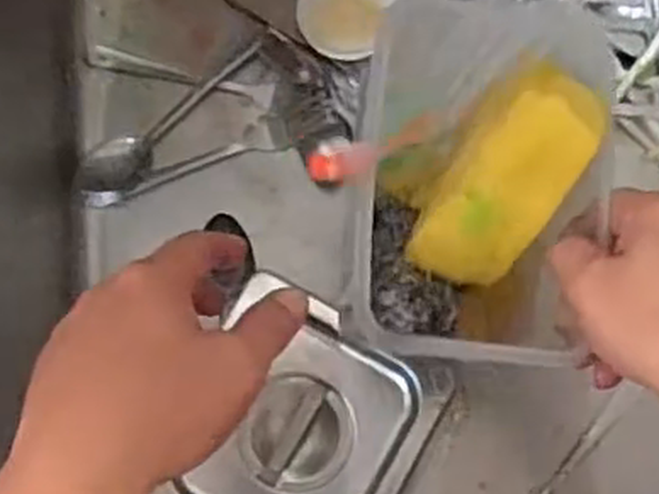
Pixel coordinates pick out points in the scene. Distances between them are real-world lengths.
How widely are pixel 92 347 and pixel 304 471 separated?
343 mm

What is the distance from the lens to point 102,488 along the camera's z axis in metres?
0.308

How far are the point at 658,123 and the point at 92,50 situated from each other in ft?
1.345

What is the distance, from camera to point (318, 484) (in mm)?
633

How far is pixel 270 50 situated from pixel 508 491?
35.6cm

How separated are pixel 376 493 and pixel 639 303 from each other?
26.5 centimetres

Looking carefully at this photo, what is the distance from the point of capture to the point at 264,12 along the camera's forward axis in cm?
70.5

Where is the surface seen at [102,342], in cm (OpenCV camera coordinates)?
(-7.7, 3.2, 32.0)

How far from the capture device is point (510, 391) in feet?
2.137

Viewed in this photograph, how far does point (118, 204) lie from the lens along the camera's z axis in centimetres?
68.2

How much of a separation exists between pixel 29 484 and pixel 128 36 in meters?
0.473

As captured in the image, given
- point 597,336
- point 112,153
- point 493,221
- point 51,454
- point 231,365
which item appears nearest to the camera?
point 51,454

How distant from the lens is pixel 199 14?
709mm

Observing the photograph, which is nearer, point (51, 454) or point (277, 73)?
point (51, 454)

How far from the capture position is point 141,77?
0.699 metres

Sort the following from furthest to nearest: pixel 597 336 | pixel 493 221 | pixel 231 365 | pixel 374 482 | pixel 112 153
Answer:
pixel 112 153
pixel 374 482
pixel 493 221
pixel 597 336
pixel 231 365

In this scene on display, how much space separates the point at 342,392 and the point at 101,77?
0.951 feet

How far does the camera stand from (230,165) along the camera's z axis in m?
0.699

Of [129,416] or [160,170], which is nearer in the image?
[129,416]

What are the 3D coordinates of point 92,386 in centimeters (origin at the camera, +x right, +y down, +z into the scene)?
(-7.8, 4.6, 31.2)

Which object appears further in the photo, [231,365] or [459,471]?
[459,471]

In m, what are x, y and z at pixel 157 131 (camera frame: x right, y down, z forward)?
(-0.125, -0.084, 0.693)

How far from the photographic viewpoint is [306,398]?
0.646m
